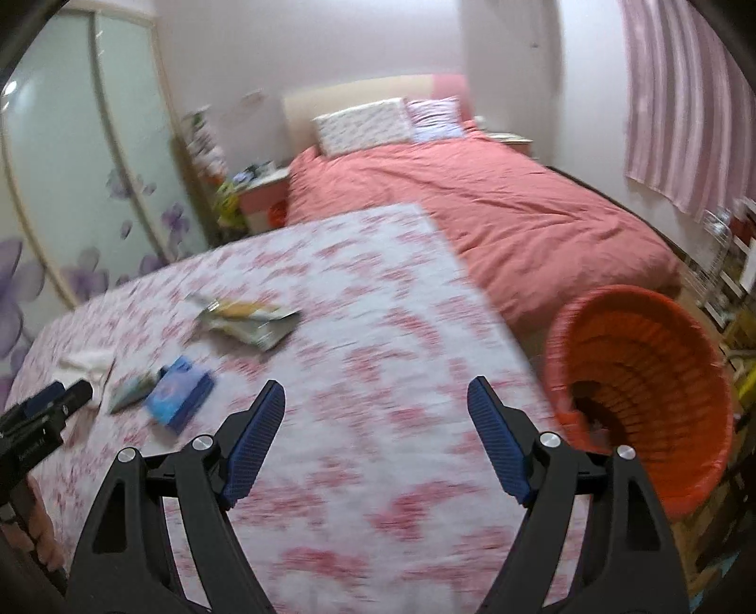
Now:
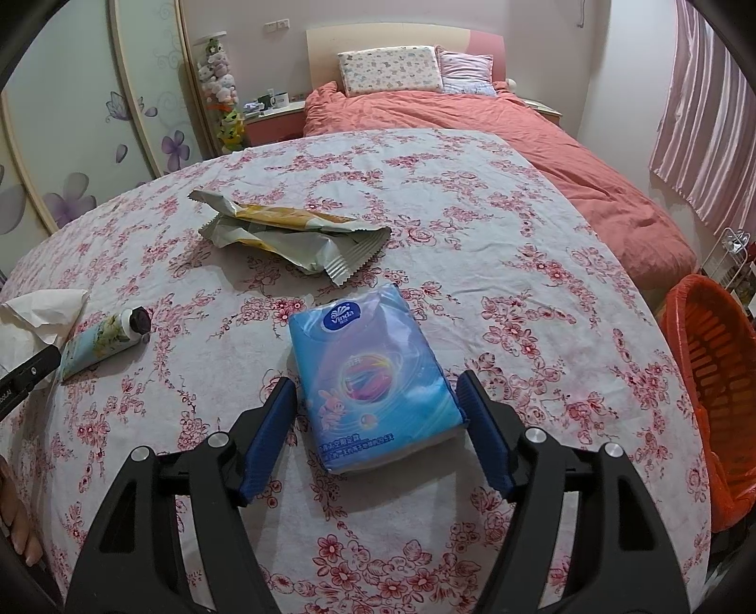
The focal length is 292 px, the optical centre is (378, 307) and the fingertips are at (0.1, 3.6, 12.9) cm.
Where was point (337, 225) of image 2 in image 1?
[267, 315]
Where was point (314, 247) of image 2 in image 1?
[254, 329]
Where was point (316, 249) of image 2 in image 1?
[255, 330]
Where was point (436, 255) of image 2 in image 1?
[330, 324]
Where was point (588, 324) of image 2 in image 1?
[427, 358]
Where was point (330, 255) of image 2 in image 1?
[263, 333]
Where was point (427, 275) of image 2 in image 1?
[320, 338]
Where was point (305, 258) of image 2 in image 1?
[249, 336]
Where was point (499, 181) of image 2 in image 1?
[397, 254]
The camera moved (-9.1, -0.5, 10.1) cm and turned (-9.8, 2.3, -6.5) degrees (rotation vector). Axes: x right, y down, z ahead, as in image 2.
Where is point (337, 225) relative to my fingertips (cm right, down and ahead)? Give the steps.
Same point in image 1: (267, 315)
Lens distortion: too large to triangulate
Estimated depth ≈ 15.8 cm
Right of the camera ≈ -2.3 cm
Down from the camera ≈ -4.6 cm
From the fingertips = (right, down, depth) − fingertips = (-2.3, -4.6, 15.8) − (0.1, 3.6, 12.9) = (-2.4, -8.2, 2.9) cm
Is that point where the fingertips would close? no
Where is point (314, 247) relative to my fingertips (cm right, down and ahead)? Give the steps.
Same point in image 1: (254, 329)
Lens distortion: too large to triangulate
Estimated depth ≈ 15.3 cm
Right of the camera ≈ -3.5 cm
Down from the camera ≈ -3.2 cm
From the fingertips = (right, down, depth) − fingertips = (-3.5, -3.2, 15.3) − (0.1, 3.6, 12.9) = (-3.6, -6.8, 2.4) cm
Is that point where the fingertips would close? no
